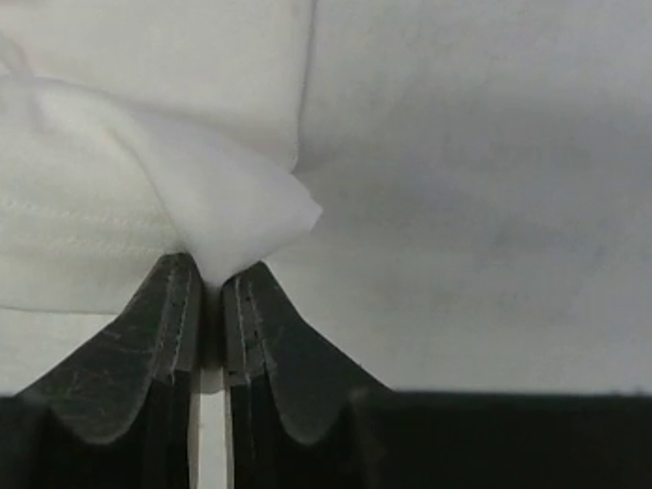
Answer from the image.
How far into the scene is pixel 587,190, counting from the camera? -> 25.4 cm.
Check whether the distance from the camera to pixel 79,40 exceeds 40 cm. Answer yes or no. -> No.
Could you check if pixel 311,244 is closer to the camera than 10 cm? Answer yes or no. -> No.
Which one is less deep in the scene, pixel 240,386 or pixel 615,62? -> Pixel 240,386.
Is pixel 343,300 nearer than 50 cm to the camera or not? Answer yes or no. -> Yes.
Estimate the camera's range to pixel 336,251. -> 25.5 cm.
